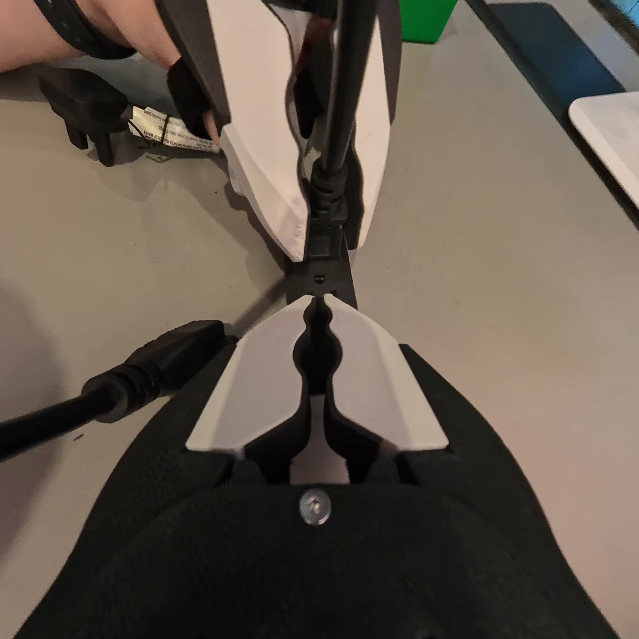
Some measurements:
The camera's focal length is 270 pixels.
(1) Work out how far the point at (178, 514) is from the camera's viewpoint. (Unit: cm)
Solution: 4.9
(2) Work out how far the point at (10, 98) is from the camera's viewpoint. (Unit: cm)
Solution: 19.3
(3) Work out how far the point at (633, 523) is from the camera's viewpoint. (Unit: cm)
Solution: 15.1
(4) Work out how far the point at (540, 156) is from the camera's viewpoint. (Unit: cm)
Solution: 24.1
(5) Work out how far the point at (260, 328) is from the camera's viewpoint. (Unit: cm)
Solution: 10.6
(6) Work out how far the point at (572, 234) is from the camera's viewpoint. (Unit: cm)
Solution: 21.5
